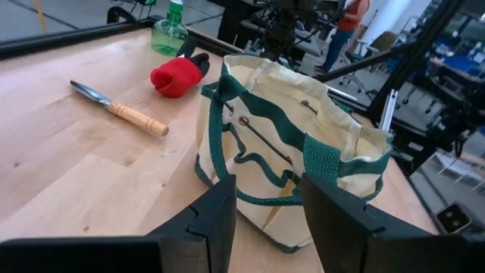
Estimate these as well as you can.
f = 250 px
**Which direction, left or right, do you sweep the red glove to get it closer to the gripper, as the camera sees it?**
Right.

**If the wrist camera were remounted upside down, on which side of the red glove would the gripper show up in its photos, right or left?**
Left.

